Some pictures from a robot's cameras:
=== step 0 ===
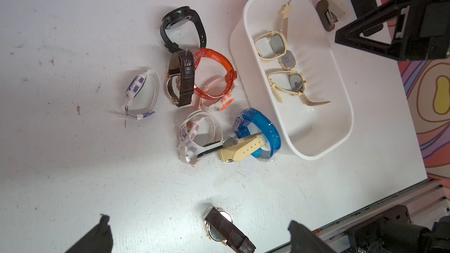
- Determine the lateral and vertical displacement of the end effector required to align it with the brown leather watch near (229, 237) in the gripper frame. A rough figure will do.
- Move 38 millimeters to the right and 120 millimeters down.
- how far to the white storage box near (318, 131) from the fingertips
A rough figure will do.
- About 358 millimeters straight-line.
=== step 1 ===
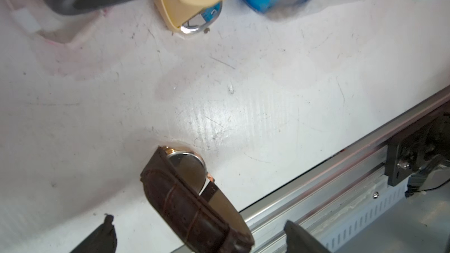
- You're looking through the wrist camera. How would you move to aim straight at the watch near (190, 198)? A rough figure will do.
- Go 4 millimeters to the left and 20 millimeters up.
